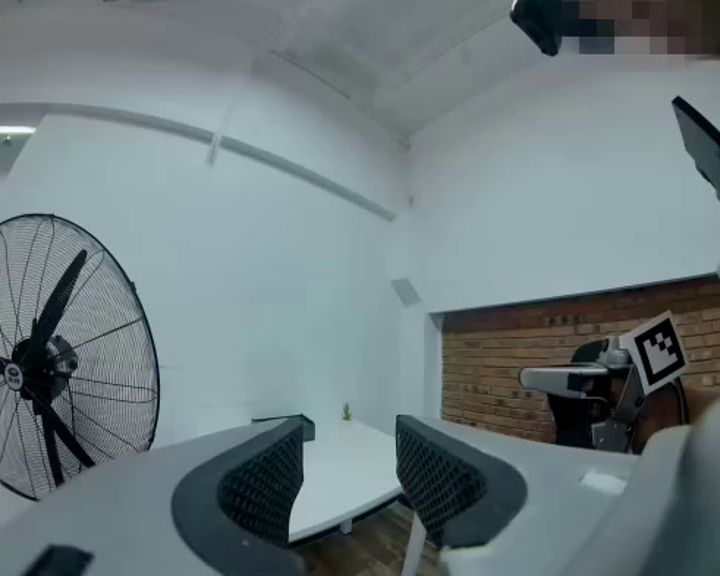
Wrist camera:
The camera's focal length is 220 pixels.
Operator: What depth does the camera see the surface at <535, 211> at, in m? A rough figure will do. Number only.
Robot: 1.12
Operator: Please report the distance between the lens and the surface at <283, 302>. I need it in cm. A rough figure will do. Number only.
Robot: 107
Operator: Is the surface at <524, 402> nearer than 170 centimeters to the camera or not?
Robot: yes
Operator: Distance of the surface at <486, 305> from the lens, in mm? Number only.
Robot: 1251
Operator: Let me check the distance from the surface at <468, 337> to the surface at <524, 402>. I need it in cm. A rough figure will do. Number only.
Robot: 55
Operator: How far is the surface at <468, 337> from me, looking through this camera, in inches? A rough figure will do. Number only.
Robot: 56
